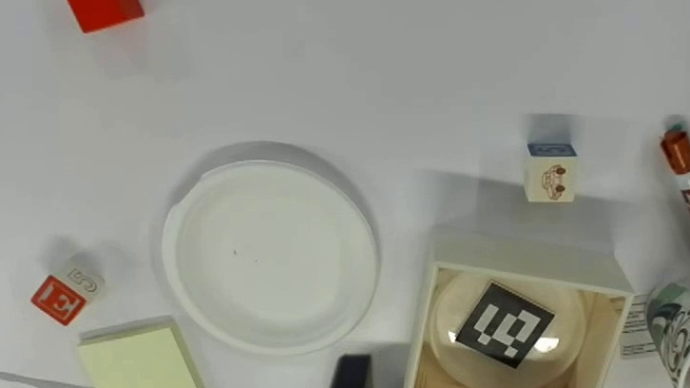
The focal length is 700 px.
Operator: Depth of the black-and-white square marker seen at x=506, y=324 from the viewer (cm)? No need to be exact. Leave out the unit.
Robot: 52
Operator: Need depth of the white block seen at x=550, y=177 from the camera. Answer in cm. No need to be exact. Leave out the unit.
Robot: 45
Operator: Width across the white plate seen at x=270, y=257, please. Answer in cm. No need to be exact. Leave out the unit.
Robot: 15
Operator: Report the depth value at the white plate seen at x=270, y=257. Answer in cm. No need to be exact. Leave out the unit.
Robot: 51
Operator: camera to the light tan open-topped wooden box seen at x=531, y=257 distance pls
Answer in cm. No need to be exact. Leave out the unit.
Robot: 47
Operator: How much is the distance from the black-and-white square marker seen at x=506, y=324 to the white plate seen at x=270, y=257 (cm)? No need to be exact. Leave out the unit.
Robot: 18
